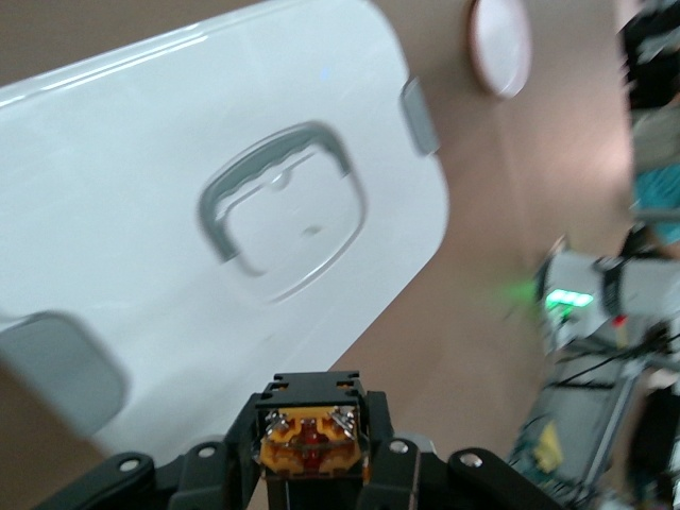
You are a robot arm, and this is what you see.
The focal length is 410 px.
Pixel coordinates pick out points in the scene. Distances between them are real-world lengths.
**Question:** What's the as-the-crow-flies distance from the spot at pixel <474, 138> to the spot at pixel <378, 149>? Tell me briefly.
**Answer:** 39.4 centimeters or so.

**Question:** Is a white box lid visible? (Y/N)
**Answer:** Y

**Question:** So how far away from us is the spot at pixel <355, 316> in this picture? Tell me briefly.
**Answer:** That's 31.9 centimeters.

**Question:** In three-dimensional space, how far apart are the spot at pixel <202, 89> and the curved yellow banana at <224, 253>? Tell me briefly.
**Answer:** There isn't a curved yellow banana in this view.

